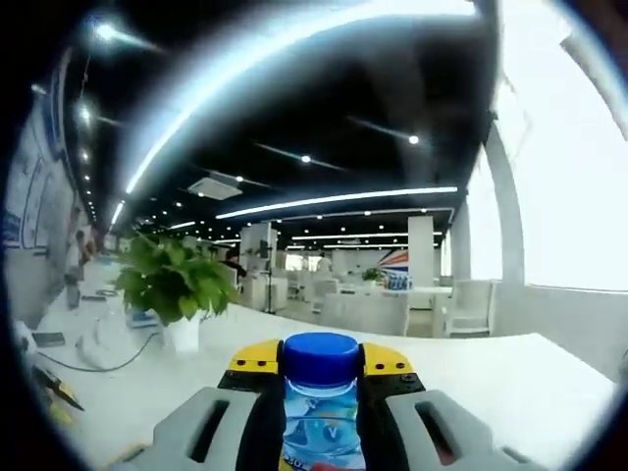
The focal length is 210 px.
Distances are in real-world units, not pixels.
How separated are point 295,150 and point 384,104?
4.845 feet

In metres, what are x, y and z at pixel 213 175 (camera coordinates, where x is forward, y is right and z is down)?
(3.340, -2.016, -1.225)

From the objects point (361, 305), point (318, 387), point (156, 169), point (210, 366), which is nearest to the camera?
point (318, 387)

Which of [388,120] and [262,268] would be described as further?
[262,268]

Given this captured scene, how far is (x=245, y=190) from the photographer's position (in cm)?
394.7

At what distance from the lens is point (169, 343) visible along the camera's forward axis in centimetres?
43.7

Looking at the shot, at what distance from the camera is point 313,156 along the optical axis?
3047 mm

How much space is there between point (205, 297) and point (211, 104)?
2579 mm

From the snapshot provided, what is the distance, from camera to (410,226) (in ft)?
16.90

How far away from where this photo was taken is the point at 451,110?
1.84 metres

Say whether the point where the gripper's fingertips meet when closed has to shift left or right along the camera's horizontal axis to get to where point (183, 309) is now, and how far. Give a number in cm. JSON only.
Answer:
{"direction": "left", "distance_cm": 32.7}

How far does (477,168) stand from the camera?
264.0 cm

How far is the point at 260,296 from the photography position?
3868 millimetres

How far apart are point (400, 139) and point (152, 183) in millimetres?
4864

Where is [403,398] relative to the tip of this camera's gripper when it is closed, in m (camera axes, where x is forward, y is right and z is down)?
(-0.074, 0.017, 0.000)

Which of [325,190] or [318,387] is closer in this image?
[318,387]

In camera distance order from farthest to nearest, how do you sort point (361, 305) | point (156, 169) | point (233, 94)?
point (156, 169)
point (233, 94)
point (361, 305)

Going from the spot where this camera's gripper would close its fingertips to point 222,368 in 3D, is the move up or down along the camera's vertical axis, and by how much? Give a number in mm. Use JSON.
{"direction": "down", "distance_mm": 272}

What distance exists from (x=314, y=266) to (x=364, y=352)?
5168mm

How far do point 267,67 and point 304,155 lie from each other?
159.9cm

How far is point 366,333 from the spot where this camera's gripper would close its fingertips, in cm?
83.1

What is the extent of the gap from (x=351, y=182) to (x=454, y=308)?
9.114 feet

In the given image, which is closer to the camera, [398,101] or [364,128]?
[398,101]

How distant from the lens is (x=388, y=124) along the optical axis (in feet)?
7.55

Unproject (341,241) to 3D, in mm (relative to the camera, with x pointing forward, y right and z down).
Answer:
(5395, 509, 17)

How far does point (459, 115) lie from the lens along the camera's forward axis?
6.142 ft

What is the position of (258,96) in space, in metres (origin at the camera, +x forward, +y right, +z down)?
(1.908, -0.741, -1.681)
